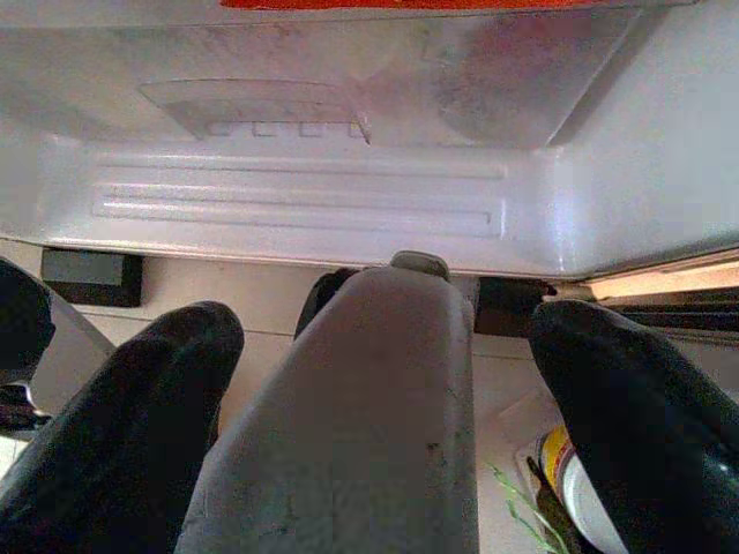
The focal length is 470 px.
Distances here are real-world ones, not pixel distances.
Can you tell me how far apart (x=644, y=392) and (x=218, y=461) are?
0.251ft

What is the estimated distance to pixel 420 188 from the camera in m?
0.367

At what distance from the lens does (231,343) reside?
0.103m

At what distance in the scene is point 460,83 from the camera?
279 mm

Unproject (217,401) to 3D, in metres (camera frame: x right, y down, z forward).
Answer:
(-0.032, 0.027, 0.098)

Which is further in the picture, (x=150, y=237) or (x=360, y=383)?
(x=150, y=237)

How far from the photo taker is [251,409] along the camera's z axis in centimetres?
10.7

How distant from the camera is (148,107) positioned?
1.139 ft

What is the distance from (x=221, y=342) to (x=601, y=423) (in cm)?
7.2

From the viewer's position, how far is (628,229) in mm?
257

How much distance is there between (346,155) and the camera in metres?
0.374

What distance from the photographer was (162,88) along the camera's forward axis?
1.042 feet

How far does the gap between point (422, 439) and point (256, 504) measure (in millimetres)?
33

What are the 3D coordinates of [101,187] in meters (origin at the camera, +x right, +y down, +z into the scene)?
(-0.241, -0.075, 0.417)

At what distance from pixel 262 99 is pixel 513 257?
0.708 feet

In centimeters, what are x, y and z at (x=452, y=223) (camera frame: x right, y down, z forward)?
(6.3, -3.8, 36.3)

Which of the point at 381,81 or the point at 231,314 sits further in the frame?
the point at 381,81

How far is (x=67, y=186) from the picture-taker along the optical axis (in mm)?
420

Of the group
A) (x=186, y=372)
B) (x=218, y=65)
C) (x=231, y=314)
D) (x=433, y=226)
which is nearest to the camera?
(x=186, y=372)

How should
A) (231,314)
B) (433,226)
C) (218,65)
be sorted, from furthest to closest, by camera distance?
(433,226)
(218,65)
(231,314)

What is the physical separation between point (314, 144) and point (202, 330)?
1.015 feet

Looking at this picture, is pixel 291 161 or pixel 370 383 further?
pixel 291 161
